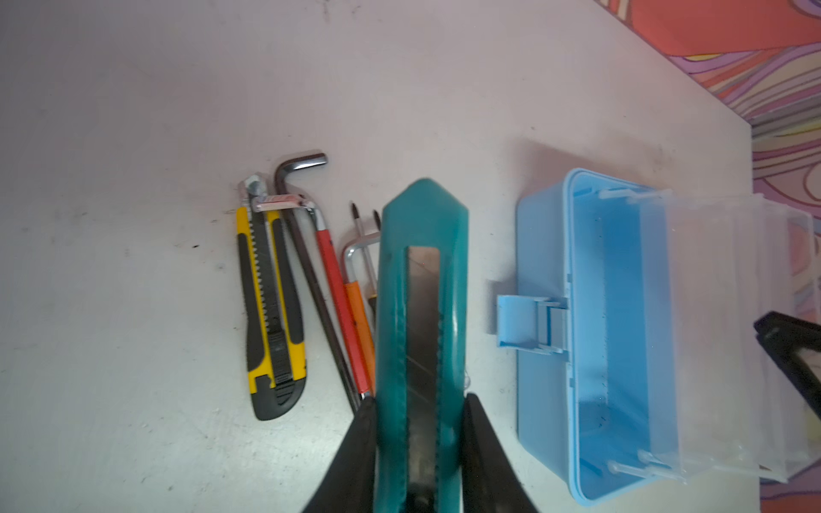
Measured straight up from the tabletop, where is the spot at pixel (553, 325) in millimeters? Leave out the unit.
58

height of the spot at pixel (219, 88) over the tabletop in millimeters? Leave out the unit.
0

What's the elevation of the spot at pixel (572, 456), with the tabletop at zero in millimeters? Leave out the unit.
70

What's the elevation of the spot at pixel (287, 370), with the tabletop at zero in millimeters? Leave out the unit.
19

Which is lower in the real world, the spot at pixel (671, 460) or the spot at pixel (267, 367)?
spot at pixel (267, 367)

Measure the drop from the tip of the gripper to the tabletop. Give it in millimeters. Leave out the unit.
157

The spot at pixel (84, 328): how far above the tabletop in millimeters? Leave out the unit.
0

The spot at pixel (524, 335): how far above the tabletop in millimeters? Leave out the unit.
24

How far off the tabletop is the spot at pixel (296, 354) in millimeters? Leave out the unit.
17

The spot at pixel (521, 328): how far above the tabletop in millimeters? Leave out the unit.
20

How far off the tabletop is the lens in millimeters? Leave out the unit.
248

